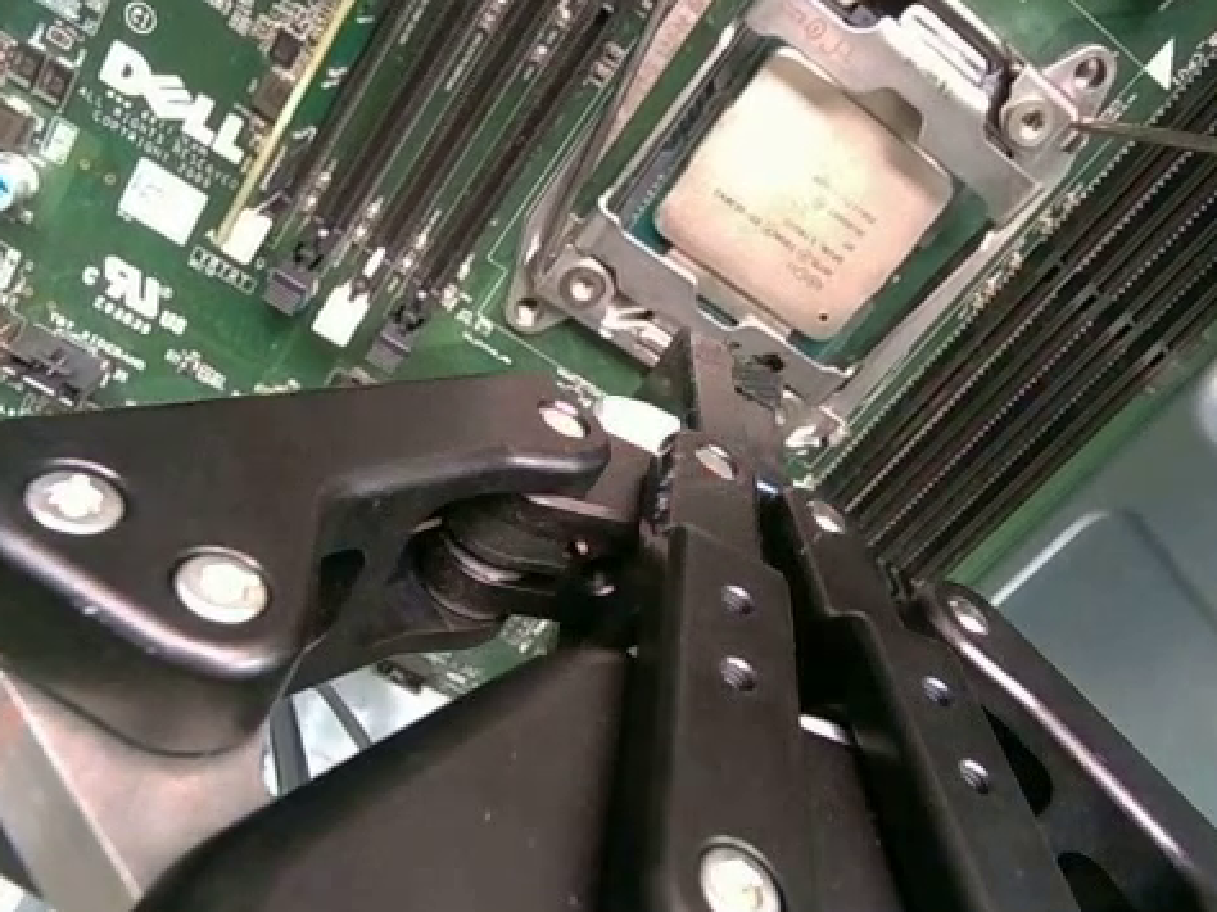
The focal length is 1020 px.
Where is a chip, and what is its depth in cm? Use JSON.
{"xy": [802, 201], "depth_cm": 18.1}
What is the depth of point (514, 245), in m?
0.191
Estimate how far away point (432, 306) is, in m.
0.191
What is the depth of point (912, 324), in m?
0.199
